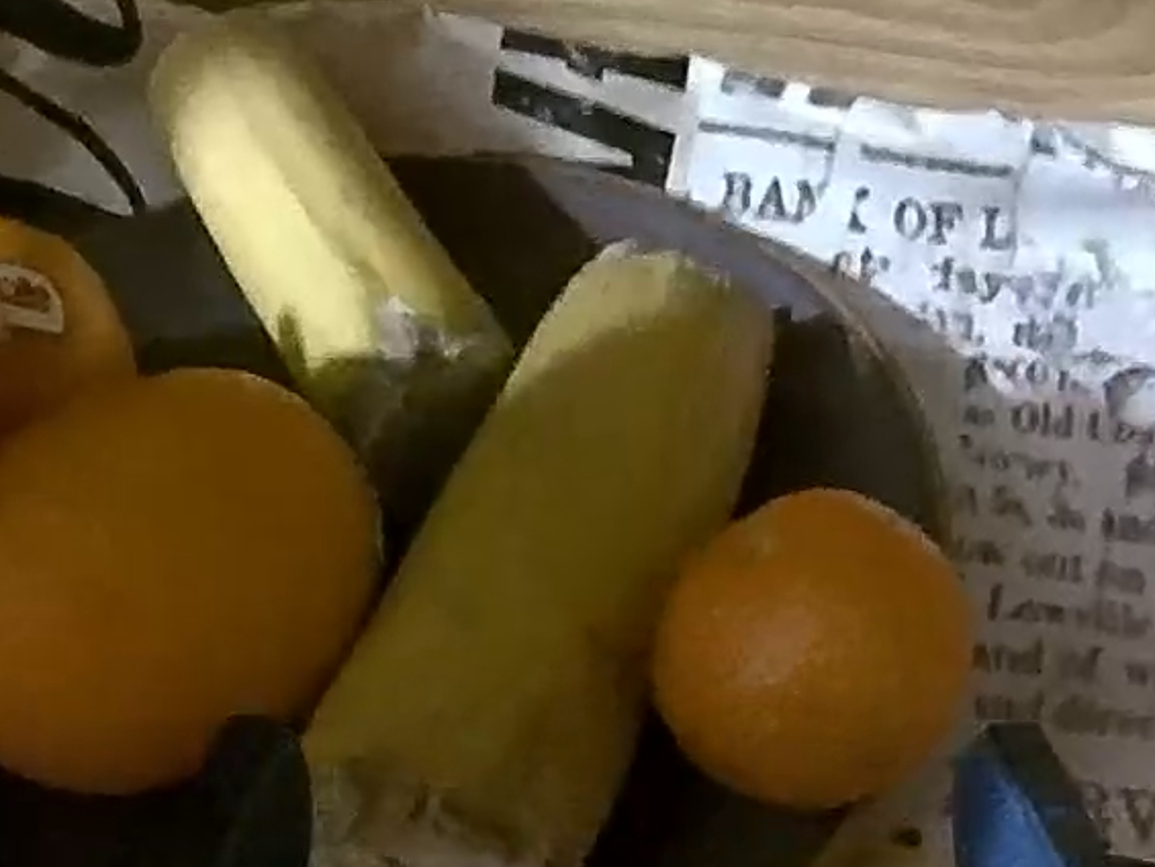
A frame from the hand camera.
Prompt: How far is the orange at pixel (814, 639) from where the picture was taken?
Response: 13.3 cm.

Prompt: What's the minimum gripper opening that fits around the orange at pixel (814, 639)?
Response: 3.6 cm.

